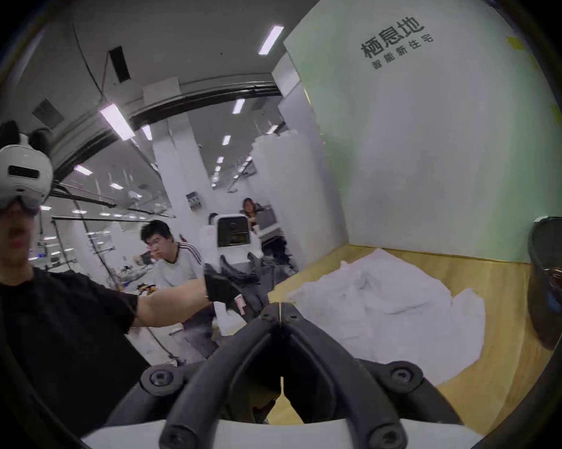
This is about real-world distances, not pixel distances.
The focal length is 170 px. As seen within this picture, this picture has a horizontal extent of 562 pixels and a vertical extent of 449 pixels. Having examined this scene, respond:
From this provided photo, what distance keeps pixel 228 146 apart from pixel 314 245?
478.3 centimetres

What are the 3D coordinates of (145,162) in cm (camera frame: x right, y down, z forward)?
(-368.0, -172.7, 361.2)

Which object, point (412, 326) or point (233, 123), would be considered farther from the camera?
point (233, 123)

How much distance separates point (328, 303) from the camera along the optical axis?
0.514 meters

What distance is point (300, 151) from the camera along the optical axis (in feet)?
2.768

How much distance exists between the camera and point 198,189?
11.413 ft

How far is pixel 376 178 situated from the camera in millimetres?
640

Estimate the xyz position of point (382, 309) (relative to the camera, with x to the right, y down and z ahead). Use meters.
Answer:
(0.289, 0.239, 0.400)

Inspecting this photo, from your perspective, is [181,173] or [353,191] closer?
[353,191]

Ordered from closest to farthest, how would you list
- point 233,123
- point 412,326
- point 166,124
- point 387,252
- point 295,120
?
point 412,326 → point 387,252 → point 295,120 → point 166,124 → point 233,123

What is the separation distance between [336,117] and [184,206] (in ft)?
11.596

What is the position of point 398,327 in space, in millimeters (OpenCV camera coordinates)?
(291, 253, 314)

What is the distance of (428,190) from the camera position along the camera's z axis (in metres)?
0.457

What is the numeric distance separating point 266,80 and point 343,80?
4.355 meters

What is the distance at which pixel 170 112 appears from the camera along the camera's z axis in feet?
8.982

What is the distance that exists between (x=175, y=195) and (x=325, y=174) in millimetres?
3467

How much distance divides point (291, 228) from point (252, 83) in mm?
4415

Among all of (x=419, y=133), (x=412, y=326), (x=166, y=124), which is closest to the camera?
(x=412, y=326)

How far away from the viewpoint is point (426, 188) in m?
0.459

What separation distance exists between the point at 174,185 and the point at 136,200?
1993 mm

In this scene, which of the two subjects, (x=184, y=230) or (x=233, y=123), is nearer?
(x=184, y=230)

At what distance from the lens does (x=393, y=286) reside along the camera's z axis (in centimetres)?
46.0

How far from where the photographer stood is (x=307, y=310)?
51.9 centimetres
